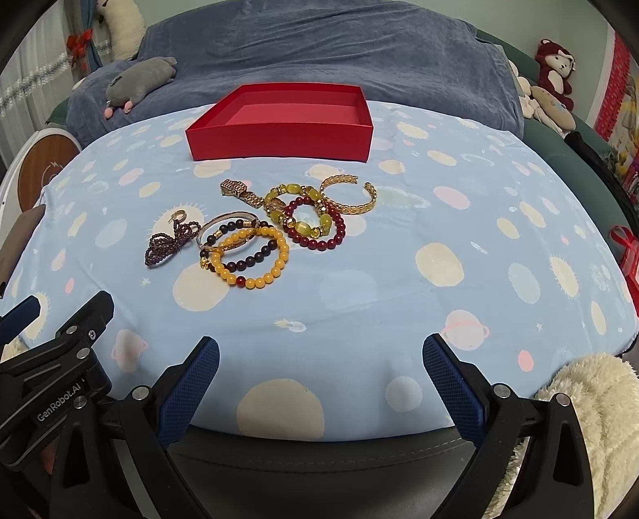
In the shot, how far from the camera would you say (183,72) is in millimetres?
974

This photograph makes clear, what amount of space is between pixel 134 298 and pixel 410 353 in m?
0.225

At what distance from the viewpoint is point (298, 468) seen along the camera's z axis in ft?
0.355

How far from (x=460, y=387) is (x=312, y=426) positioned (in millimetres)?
96

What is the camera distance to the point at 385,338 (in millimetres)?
164

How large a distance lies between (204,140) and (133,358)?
27.0cm

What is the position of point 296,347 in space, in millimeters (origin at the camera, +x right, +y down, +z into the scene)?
(-15, 58, 159)

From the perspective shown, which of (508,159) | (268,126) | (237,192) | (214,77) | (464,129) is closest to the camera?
(237,192)

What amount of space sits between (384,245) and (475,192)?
18.1 centimetres

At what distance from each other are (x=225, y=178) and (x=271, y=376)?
0.229 meters

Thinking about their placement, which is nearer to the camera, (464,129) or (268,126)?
(268,126)

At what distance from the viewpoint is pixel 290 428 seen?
126 mm

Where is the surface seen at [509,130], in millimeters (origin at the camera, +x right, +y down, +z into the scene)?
(895, -627, 831)

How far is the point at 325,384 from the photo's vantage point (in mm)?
144

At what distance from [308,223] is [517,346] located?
217 mm

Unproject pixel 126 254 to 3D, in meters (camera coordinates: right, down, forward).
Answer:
(-0.197, -0.008, 0.204)

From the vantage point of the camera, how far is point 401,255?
210mm

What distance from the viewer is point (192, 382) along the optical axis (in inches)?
3.18

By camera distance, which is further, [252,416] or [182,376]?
[252,416]

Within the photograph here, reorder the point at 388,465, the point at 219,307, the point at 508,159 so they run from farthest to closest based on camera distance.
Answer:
the point at 508,159, the point at 219,307, the point at 388,465

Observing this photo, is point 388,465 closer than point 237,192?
Yes

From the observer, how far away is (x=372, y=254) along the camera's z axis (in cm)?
21.0

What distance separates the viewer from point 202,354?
0.093 meters
